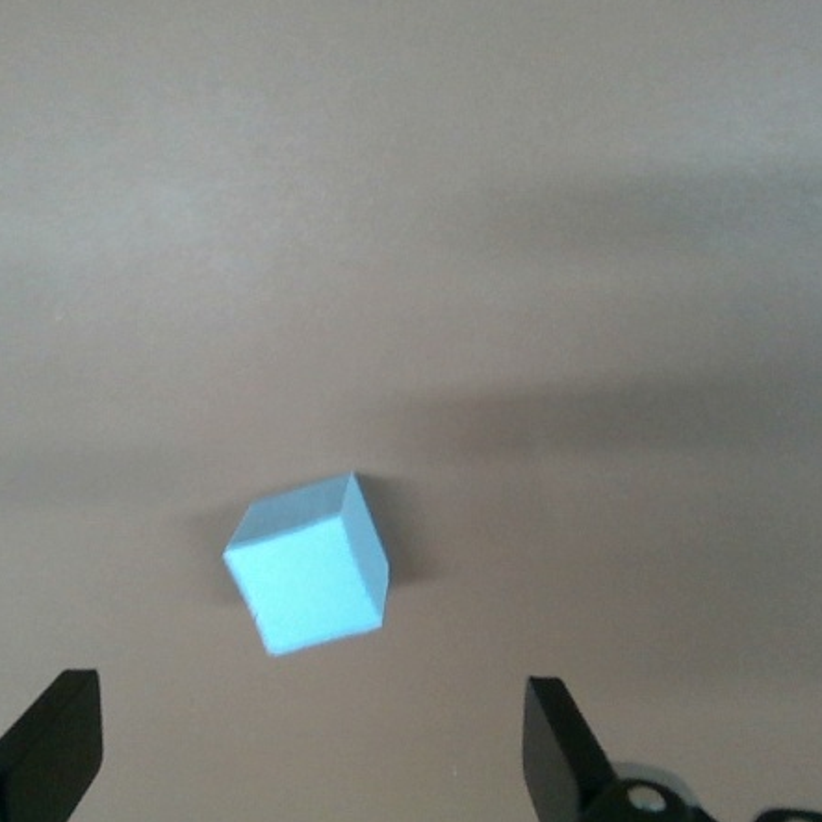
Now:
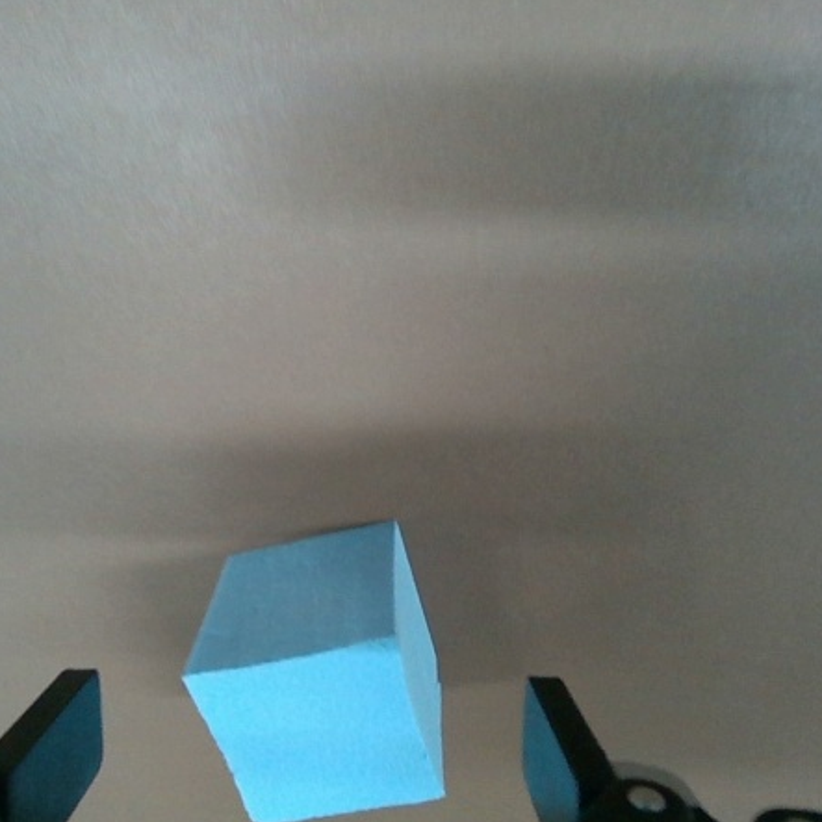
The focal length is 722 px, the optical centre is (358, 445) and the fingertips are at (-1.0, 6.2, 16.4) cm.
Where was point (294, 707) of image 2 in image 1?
[290, 564]
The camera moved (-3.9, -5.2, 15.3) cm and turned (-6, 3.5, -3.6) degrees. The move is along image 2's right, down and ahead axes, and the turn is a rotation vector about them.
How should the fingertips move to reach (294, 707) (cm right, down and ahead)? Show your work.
Same point in image 1: (290, 564)
Lens distortion: small
With the camera's turn undone = (290, 564) rotated by (6, -3.5, 3.6) degrees = (241, 482)
Shift in y = 482 - 707 = -225 px
Pixels from centre = 482 - 445 = 37 px
Depth = (focal length * move down - pixels from centre * move ahead) / shift = (722 * (-5.2) - 37 * 15.3) / (-225) = (-3754.4 - 566.1) / (-225) = -4320.5 / (-225) = 19.2 cm
Right of the camera = (x - centre x) * depth / focal length = (294 - 358) * 19.2 / 722 = -1.7 cm
Down from the camera = (y - centre y) * depth / focal length = (707 - 445) * 19.2 / 722 = 7.0 cm
From the fingertips = (right, down, depth) - fingertips = (-1.7, 7.0, 19.2) - (-1.0, 6.2, 16.4) = (-0.7, 0.8, 2.8) cm
Would closing now pinch that exact spot? no
